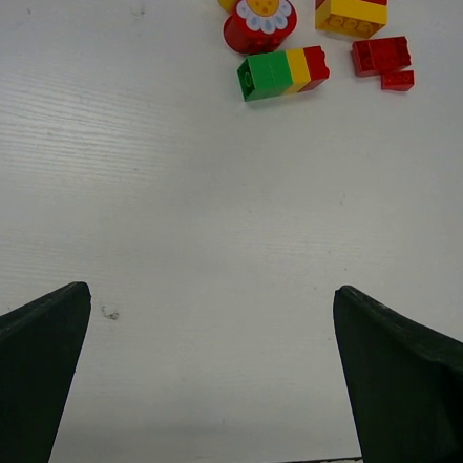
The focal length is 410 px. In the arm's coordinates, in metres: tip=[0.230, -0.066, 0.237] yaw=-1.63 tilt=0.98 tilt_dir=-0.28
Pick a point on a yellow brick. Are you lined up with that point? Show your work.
Yellow brick: pixel (340, 14)
Where the gripper would land if it went straight down: (141, 279)
Offset right in the image: about 0.180 m
Offset up in the image: about 0.254 m
Image right, in the arm's axes = (cos(yaw), sin(yaw)) = (cos(-1.63), sin(-1.63)) = (-0.059, -0.998)
Image up, in the arm's axes = (-sin(yaw), cos(yaw)) = (0.998, -0.059)
Move = offset right * image right + offset up * image up = 0.180 * (-0.059, -0.998) + 0.254 * (0.998, -0.059) = (0.243, -0.195) m
Target = tip + move = (0.230, -0.066) + (0.243, -0.195) = (0.473, -0.261) m
Distance to move = sqrt(0.243^2 + (-0.195)^2) = 0.312 m
Lined up (within 0.02 m)? 0.312 >= 0.02, so no
